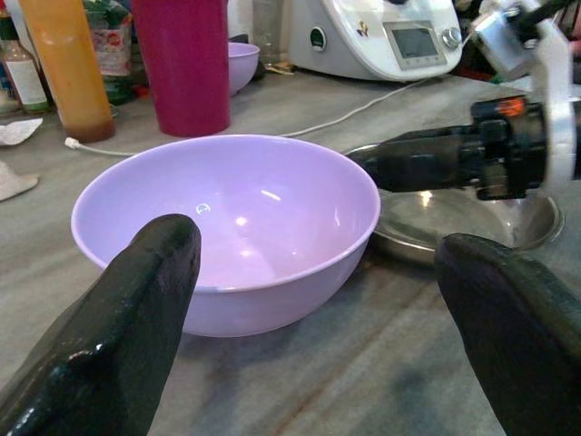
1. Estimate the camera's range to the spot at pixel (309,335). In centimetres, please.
The camera is 18.4 centimetres from the spot at pixel (309,335).
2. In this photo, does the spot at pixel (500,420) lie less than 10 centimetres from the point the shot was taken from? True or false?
true
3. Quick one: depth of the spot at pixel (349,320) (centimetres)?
19.3 centimetres.
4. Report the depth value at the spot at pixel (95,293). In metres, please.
Roughly 0.063 metres from the viewpoint.
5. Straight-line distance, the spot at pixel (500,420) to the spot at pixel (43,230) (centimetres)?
Roughly 28.5 centimetres.
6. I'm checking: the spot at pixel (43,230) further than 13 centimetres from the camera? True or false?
true
